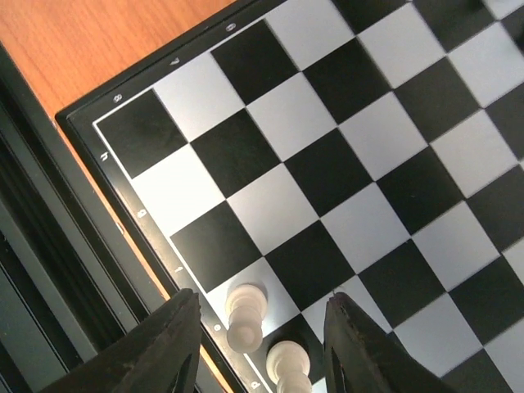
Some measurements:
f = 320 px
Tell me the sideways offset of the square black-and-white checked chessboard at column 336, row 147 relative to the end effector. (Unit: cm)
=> Maybe 3.2 centimetres to the right.
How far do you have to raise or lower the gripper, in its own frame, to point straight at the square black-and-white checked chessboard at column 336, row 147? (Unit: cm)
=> Shift 2.7 centimetres up.
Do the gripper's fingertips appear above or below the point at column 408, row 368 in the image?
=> In the image, the gripper's fingertips are above the point at column 408, row 368.
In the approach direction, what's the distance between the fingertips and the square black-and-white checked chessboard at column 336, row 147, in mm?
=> Around 76 millimetres to go.
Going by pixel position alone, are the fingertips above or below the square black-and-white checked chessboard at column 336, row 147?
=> In the picture, the fingertips are below the square black-and-white checked chessboard at column 336, row 147.
